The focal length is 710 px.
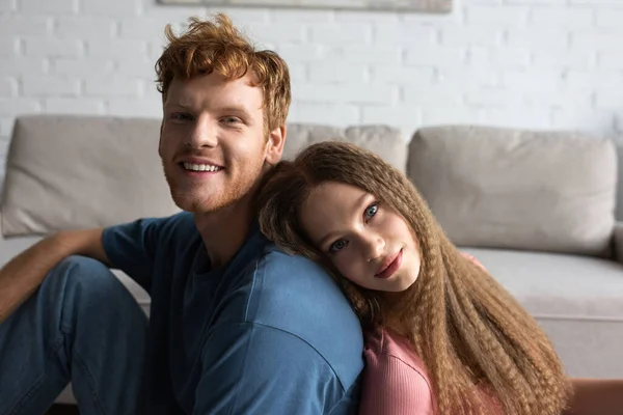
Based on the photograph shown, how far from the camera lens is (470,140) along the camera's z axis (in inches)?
91.9

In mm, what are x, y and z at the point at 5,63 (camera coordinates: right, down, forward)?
(-1171, -551, 2725)

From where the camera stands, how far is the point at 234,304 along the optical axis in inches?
35.5

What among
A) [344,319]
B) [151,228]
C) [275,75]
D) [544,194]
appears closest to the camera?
[344,319]

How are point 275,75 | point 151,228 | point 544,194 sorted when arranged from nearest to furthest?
point 275,75, point 151,228, point 544,194

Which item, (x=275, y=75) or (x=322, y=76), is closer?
(x=275, y=75)

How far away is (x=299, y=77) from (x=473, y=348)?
182 cm

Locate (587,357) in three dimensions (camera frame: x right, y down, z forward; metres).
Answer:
(0.67, 0.36, 1.73)

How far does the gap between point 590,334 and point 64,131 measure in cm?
168

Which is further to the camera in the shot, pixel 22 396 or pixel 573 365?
pixel 573 365

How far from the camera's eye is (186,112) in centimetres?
115

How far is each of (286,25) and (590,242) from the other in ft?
4.38

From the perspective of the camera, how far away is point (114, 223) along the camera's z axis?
2.22m

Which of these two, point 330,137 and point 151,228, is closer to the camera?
point 151,228

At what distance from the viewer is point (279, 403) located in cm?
85

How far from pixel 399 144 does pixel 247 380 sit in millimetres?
1595

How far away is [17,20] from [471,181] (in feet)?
5.90

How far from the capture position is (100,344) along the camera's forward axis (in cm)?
124

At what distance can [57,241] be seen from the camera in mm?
1458

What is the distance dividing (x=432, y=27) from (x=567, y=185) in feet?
2.72

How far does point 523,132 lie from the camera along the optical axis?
2373 millimetres

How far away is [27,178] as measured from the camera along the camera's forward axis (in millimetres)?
2283

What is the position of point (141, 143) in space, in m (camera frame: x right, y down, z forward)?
(-0.55, -0.21, 2.29)
